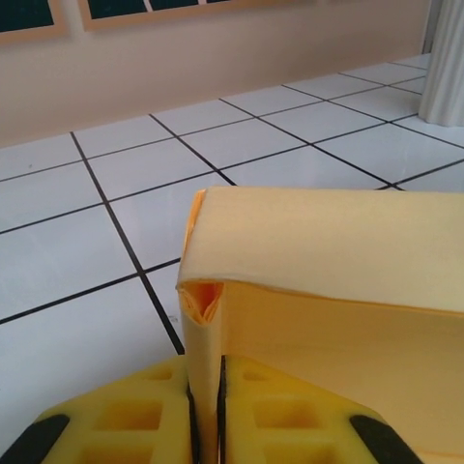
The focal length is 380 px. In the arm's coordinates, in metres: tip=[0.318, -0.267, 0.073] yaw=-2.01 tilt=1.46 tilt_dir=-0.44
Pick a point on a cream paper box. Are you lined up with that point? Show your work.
Cream paper box: pixel (374, 295)
Where the gripper would land, going straight down: (209, 373)
Error right in the image ~ 0.029 m
Error up in the image ~ -0.014 m (measured parallel to the ground, though from here the point appears above the landing spot)
Image right, in the arm's axes = (cos(yaw), sin(yaw)) = (cos(-2.01), sin(-2.01)) = (-0.425, -0.905)
Image up, in the arm's axes = (-sin(yaw), cos(yaw)) = (0.905, -0.425)
Move = error right * image right + error up * image up = 0.029 * (-0.425, -0.905) + (-0.014) * (0.905, -0.425) = (-0.025, -0.020) m
Target = tip + move = (0.318, -0.267) + (-0.025, -0.020) = (0.293, -0.287) m
Length of the move = sqrt((-0.025)**2 + (-0.020)**2) = 0.032 m
Lined up (within 0.02 m)? 0.032 >= 0.02, so no
